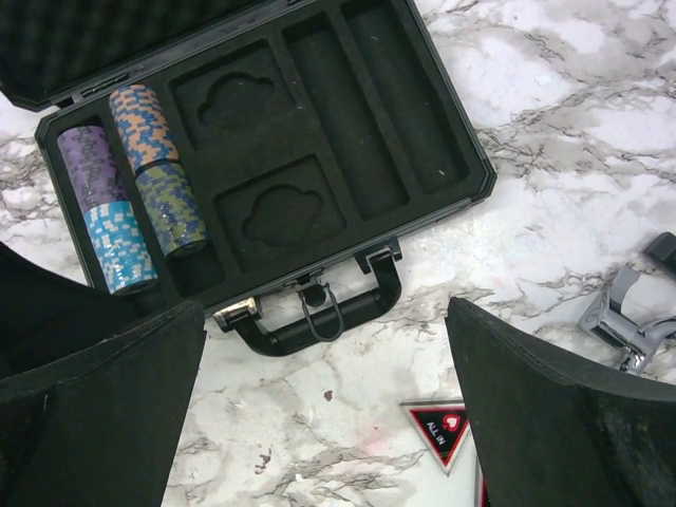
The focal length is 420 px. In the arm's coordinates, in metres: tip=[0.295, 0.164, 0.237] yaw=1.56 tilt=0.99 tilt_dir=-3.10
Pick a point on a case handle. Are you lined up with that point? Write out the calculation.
Case handle: pixel (349, 314)
Where the gripper would land, going straight down: (357, 307)
Error right in the picture: about -0.007 m
Error up in the picture: about -0.006 m
Picture right, in the arm's axes = (cos(yaw), sin(yaw)) = (cos(1.56), sin(1.56)) = (0.011, 1.000)
Picture up, in the arm's axes = (-sin(yaw), cos(yaw)) = (-1.000, 0.011)
Move = error right * picture right + error up * picture up = -0.007 * (0.011, 1.000) + (-0.006) * (-1.000, 0.011) = (0.006, -0.007) m
Target = tip + move = (0.295, 0.164) + (0.006, -0.007) = (0.301, 0.157) m
Length of the move = sqrt(0.006^2 + (-0.007)^2) = 0.009 m
Lined up (within 0.02 m)? 0.009 < 0.02, so yes
